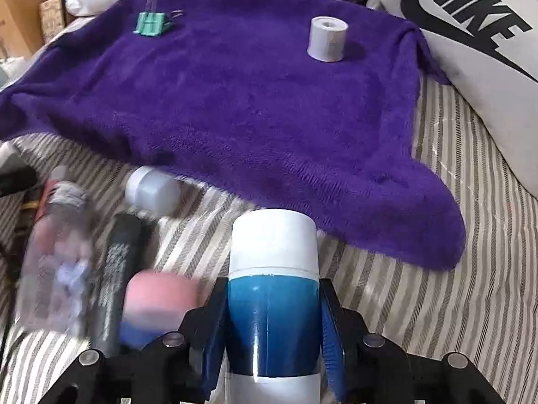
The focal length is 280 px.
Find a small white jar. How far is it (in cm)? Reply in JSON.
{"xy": [153, 191], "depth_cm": 13.0}
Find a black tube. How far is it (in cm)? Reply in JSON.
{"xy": [118, 265], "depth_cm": 12.3}
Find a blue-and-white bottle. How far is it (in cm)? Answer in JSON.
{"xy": [273, 306], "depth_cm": 8.6}
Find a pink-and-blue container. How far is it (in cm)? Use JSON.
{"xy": [157, 306], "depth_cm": 10.8}
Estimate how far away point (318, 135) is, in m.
0.165
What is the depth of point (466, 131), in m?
0.180
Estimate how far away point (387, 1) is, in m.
0.203
